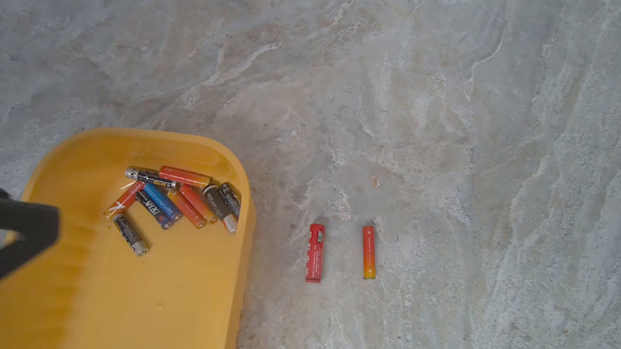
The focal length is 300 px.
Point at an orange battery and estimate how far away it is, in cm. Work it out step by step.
Position in the image: (172, 173)
Edges: (159, 170), (210, 183)
Span in pixels = sqrt((210 - 159)**2 + (183 - 170)**2) = 53 px
Actual span ~ 4.8 cm
Depth = focal length * actual span / span in pixels = 300 * 4.8 / 53 = 27.2 cm
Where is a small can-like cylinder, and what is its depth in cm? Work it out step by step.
Position in the image: (122, 222)
Edges: (116, 214), (144, 254)
Span in pixels = sqrt((144 - 116)**2 + (254 - 214)**2) = 49 px
Actual span ~ 4.6 cm
Depth = focal length * actual span / span in pixels = 300 * 4.6 / 49 = 28.2 cm
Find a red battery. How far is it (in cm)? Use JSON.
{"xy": [315, 242], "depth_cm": 26.3}
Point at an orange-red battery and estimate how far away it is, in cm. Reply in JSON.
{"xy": [368, 228], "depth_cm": 27.0}
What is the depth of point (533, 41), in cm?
33.0
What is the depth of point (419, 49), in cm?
32.8
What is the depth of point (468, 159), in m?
0.295
